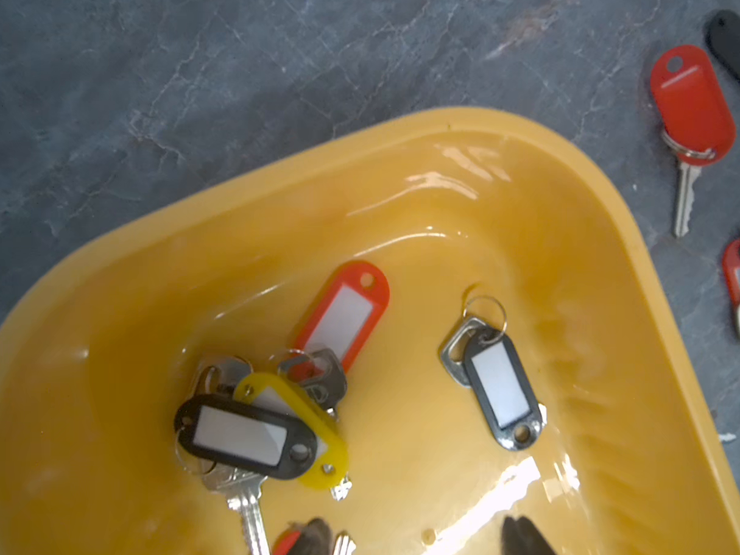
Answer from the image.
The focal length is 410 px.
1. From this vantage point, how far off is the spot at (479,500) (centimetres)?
15.6
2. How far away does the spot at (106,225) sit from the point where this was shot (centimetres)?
15.9
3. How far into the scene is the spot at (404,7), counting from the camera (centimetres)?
17.1
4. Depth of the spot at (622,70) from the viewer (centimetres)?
17.5
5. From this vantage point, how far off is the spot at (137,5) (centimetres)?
16.5
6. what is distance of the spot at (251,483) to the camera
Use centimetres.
15.0
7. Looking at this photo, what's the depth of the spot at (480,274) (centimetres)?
16.0
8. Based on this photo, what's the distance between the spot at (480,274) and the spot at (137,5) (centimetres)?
15.7
